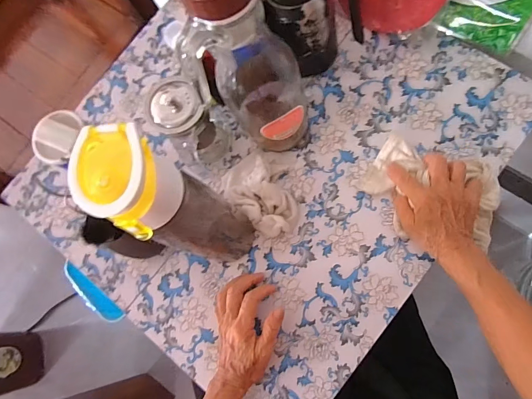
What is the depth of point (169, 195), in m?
0.331
